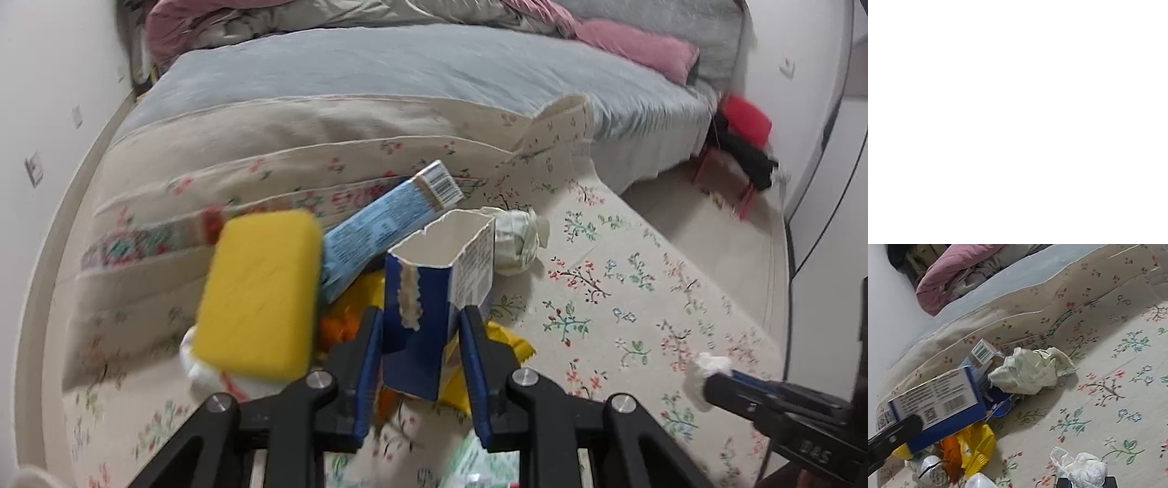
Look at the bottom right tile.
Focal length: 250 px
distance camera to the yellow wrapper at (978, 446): 249mm.
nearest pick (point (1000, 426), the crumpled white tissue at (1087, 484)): The crumpled white tissue at (1087, 484).
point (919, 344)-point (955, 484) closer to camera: Point (955, 484).
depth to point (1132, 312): 332mm.
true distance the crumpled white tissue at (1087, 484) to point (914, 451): 179mm.
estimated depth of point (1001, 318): 345mm.
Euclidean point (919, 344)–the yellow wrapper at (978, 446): 216mm.
